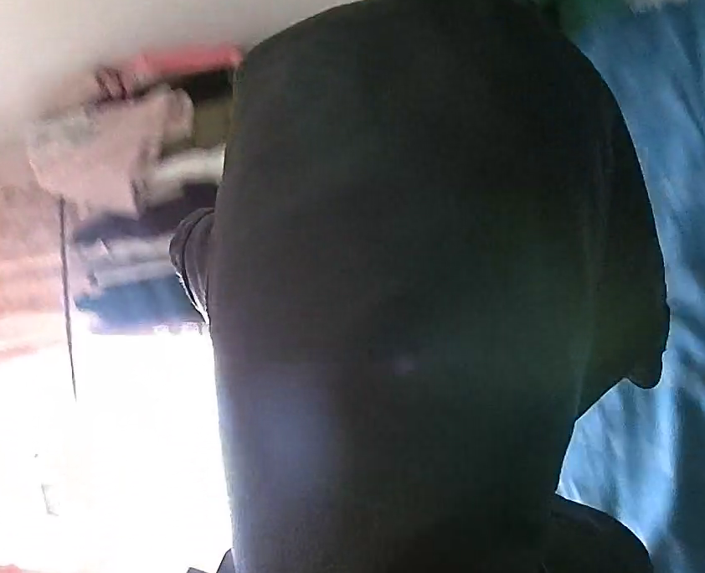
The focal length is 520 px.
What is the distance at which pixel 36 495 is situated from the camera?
6.630ft

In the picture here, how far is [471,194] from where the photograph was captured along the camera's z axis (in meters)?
0.072

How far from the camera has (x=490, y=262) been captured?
0.071 meters

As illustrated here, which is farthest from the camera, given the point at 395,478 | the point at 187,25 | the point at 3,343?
the point at 3,343

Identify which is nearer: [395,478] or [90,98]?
[395,478]

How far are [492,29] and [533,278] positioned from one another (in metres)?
0.042

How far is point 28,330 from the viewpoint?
6.666 ft

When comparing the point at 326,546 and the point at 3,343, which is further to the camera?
the point at 3,343

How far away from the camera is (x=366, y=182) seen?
73 millimetres

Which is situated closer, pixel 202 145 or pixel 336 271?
pixel 336 271

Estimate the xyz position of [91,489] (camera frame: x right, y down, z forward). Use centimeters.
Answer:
(-120.7, 87.3, 201.4)

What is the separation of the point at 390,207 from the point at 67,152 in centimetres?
198.2

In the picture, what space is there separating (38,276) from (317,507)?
2.412 meters

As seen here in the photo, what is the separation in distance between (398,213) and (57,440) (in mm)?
2471

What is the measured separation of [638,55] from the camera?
0.227 metres

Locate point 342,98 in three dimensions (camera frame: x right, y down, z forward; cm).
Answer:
(-0.2, -2.9, 7.7)

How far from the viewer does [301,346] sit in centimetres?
7.2

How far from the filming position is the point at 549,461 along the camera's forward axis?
7.3cm

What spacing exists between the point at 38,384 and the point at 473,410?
2.466 meters

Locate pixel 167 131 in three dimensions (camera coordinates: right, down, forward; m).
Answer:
(-0.606, -0.527, 1.593)

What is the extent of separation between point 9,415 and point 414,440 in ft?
8.592

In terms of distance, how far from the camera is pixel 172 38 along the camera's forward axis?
144.7 centimetres

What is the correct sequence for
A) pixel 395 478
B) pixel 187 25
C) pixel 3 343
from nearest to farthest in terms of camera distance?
pixel 395 478
pixel 187 25
pixel 3 343
